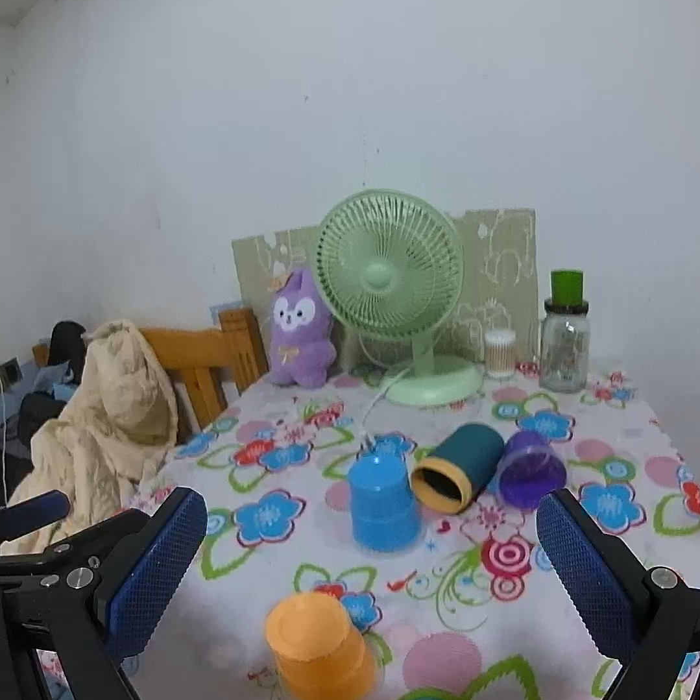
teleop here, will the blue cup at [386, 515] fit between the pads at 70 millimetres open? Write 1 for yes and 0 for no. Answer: 1
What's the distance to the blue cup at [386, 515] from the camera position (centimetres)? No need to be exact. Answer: The blue cup at [386, 515] sits about 33 centimetres away.
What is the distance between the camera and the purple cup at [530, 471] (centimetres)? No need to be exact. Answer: It's 37 centimetres away.
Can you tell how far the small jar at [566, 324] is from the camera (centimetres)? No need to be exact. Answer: Roughly 55 centimetres.
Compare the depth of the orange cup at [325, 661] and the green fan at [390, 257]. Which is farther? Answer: The green fan is further away.
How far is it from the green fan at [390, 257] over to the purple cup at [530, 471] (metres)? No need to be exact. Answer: Somewhere around 0.31 metres.
